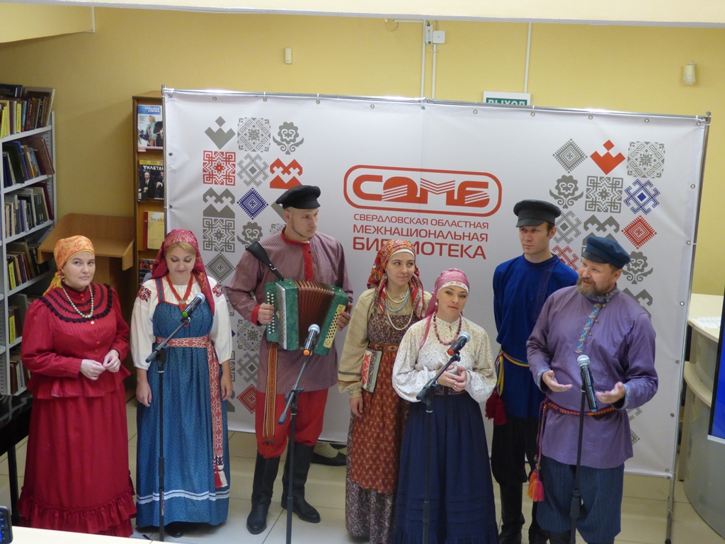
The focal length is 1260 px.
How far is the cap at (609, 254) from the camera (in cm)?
574.0
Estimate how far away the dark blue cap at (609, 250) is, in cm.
574.0
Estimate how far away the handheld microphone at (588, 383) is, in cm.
530.0
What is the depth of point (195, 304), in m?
5.975
